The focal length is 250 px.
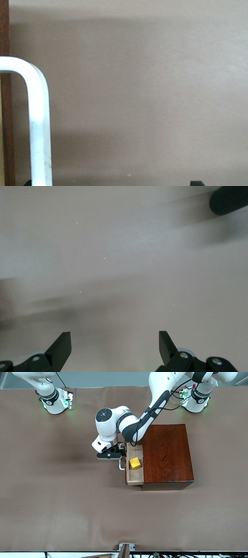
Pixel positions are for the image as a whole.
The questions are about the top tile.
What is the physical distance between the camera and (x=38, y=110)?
13.2 cm

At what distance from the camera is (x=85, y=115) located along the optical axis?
27.2 cm

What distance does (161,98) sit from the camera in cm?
26.6

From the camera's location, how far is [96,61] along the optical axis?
10.77 inches

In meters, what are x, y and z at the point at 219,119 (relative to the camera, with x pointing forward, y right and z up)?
(0.260, 0.102, -0.028)

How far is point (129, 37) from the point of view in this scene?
0.272 meters

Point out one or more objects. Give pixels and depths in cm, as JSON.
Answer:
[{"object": "white U-shaped bar handle", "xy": [39, 141], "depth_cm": 13.1}]

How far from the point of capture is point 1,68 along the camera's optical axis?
139 mm

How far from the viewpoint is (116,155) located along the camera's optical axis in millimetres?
268

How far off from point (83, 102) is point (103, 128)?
3.5 cm

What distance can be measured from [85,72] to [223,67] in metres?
0.148

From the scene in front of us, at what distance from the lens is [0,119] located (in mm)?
150

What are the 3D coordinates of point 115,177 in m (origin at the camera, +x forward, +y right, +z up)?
(0.267, -0.009, -0.091)

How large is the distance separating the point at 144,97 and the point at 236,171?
0.411 ft

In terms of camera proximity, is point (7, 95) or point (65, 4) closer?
point (7, 95)

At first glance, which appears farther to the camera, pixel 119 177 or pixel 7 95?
pixel 119 177

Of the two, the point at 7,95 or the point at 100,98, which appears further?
the point at 100,98

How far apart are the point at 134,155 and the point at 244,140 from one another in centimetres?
11.7
